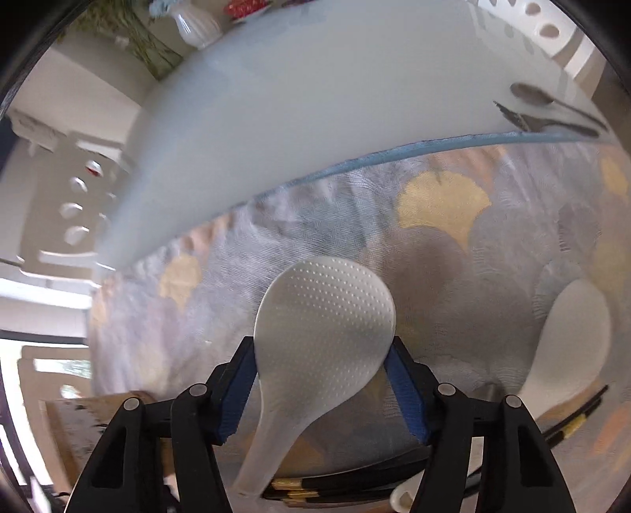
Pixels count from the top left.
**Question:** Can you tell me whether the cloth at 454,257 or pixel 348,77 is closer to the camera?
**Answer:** The cloth at 454,257.

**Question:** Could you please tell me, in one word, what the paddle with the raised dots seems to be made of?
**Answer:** Plastic

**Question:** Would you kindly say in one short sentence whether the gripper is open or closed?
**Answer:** The gripper is open, with a gap between its two jaws.

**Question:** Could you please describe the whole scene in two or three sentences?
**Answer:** A black gripper with blue pads reaches over a table partly covered by a shiny grey cloth with gold and peach fan shapes. A white dotted paddle appears between its jaws, with another white utensil and some black and gold sticks nearby. Farther back are a fork and spoon on the pale tabletop, a white vase, and white chairs with round holes around the table.

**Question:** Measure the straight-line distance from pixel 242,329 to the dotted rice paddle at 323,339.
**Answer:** Around 7.3 cm.

